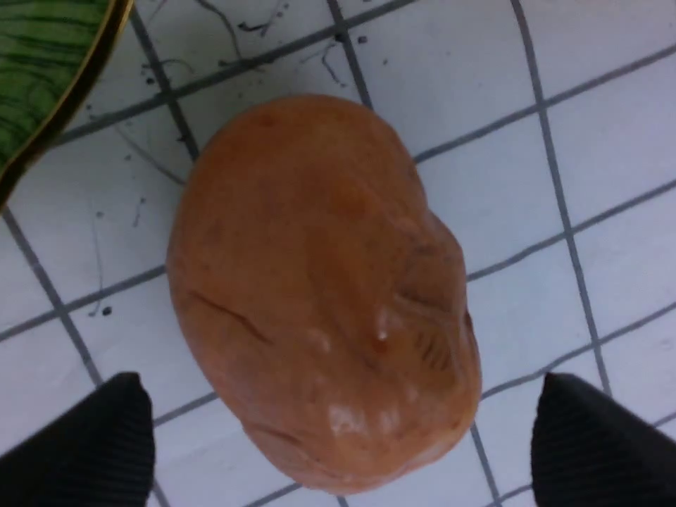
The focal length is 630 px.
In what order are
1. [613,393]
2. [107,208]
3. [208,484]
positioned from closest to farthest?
[107,208], [208,484], [613,393]

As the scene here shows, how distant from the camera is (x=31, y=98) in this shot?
5.83 inches

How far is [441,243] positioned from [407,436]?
1.62 inches

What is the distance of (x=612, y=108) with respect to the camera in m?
0.193

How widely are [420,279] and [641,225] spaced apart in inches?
4.35

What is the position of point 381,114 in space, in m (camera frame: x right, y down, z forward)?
(0.012, -0.038, 0.175)

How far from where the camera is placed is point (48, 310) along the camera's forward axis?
0.163 m

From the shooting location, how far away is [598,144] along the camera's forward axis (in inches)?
7.68

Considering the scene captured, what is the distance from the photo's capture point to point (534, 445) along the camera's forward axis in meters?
0.119

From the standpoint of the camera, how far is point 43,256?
16.0 cm

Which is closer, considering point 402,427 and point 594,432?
point 594,432

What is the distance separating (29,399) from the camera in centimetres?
16.7

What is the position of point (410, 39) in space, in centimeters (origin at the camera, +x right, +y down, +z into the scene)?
(2.0, -5.8, 17.3)

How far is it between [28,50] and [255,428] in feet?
0.325

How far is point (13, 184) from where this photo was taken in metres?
0.154

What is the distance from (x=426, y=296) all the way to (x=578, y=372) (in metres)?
0.107

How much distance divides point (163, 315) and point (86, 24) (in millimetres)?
74

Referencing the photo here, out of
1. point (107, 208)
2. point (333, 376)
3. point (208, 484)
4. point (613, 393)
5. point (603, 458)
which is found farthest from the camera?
point (613, 393)

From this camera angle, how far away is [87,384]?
0.557 feet

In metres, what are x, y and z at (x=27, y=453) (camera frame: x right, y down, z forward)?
(-0.042, 0.027, 0.085)

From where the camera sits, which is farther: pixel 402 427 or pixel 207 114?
pixel 207 114

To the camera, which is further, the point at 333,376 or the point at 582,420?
the point at 333,376
